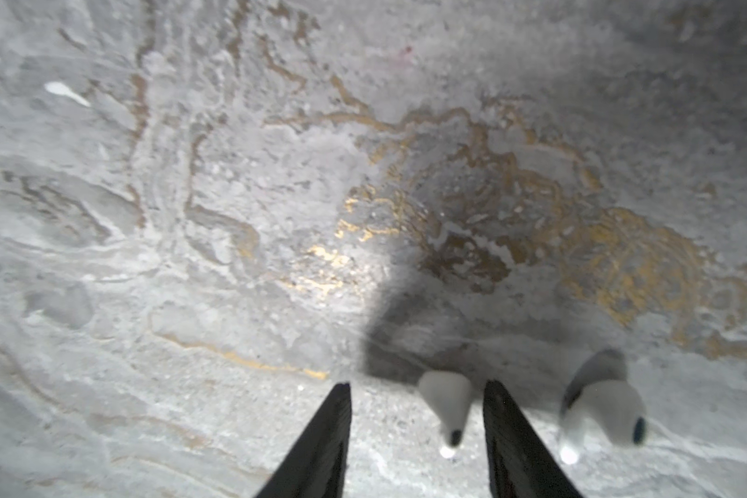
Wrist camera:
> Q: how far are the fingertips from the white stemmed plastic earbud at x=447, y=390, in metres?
About 0.009 metres from the white stemmed plastic earbud at x=447, y=390.
